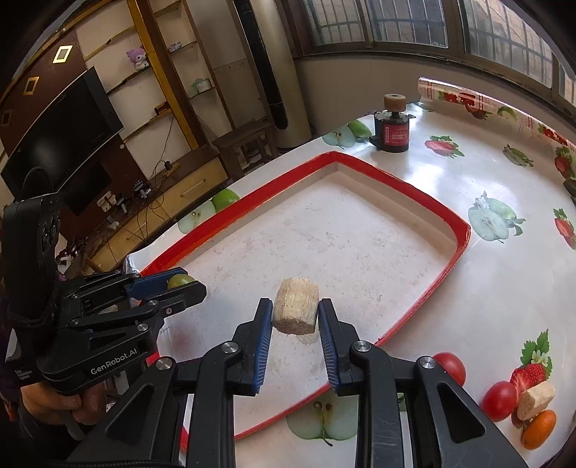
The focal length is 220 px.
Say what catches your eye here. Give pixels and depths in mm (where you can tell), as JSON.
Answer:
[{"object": "orange", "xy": [540, 428]}, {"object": "beige corn-like chunk", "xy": [296, 310], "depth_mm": 109}, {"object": "green fruit", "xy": [179, 280], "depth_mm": 170}, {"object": "tray", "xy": [461, 230], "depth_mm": 164}]

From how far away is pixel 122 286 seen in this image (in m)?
0.15

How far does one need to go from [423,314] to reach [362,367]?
118mm

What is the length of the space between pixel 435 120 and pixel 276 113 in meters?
1.63

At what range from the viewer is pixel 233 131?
56.19 inches

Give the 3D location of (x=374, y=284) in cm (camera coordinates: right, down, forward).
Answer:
(6.9, 3.1, 17.9)

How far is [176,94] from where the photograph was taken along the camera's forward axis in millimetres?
1299

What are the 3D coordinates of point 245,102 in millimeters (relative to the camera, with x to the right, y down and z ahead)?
(-444, -1351, 1698)

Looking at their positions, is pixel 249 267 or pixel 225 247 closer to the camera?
pixel 249 267

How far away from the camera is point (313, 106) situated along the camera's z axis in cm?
178.8

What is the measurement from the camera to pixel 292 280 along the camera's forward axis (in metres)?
0.12

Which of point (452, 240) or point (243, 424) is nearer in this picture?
point (243, 424)

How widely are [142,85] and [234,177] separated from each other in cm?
121.0

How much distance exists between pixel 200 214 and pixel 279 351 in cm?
20.9

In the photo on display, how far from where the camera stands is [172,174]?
1.55 m

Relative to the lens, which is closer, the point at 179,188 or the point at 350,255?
the point at 350,255

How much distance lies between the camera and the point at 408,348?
0.463 feet

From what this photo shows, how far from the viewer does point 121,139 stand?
1264 millimetres
